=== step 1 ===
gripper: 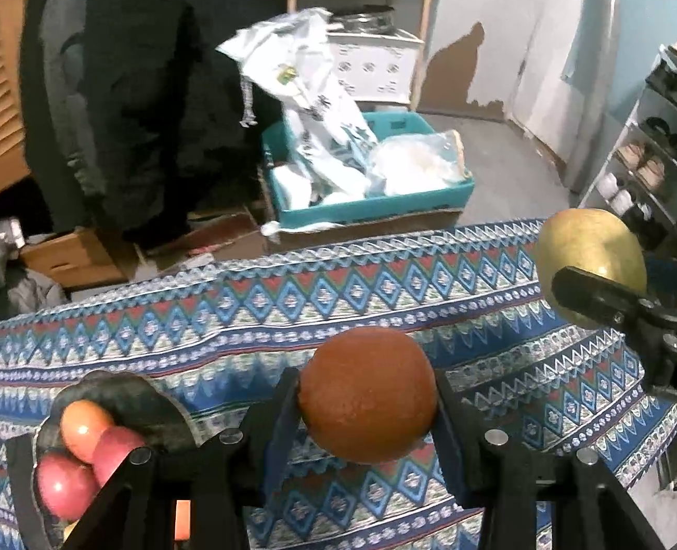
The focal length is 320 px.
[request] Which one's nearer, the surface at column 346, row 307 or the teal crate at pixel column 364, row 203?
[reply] surface at column 346, row 307
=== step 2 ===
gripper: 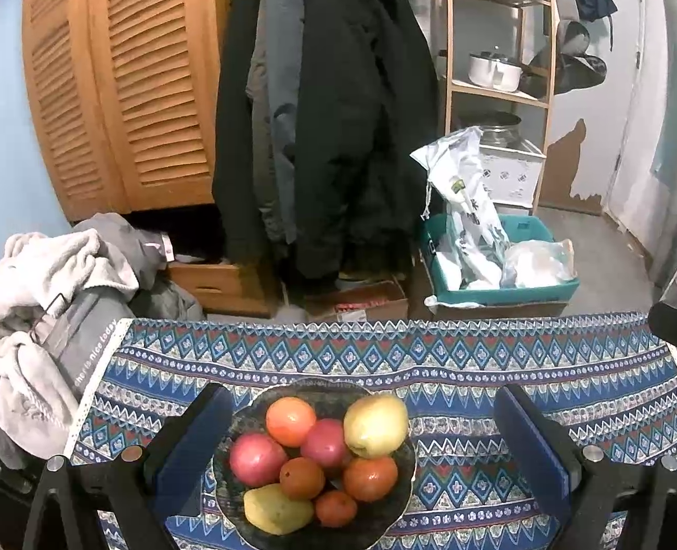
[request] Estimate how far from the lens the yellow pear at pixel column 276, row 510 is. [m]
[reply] 0.262
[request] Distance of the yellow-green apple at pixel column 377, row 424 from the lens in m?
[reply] 0.291
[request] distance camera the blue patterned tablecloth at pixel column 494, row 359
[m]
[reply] 0.442
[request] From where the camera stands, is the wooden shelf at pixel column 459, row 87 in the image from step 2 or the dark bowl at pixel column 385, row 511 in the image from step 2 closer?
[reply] dark bowl
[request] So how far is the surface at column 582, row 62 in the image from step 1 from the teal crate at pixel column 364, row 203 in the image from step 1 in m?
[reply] 1.560
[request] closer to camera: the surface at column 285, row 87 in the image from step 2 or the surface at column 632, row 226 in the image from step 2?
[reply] surface at column 285, row 87 in the image from step 2
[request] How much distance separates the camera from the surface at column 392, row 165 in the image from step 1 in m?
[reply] 0.520
